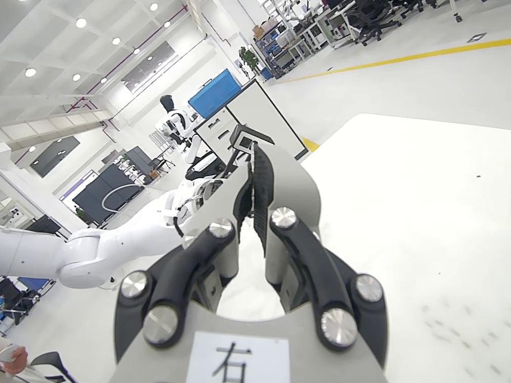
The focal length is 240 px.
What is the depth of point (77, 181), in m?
5.933
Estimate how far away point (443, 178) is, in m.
0.360
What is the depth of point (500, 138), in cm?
34.0
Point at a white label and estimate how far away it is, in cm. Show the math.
Location: (226, 365)
Edge pixels: (189, 361), (289, 370)
Apparent span = √((289 - 189)² + (370 - 361)²) = 100 px
Real span ≈ 2.2 cm
Depth = focal length × real span / apparent span = 240 × 2.2 / 100 = 5.3 cm
